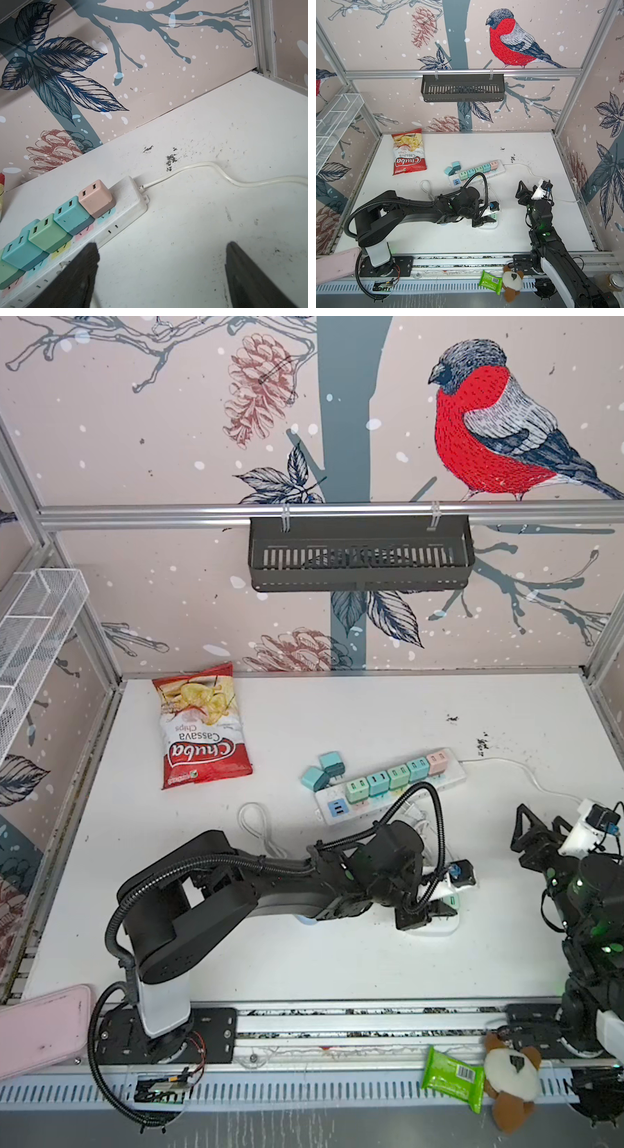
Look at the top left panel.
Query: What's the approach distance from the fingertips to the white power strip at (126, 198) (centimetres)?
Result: approximately 16.7 cm
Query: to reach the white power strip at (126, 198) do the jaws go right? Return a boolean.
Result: false
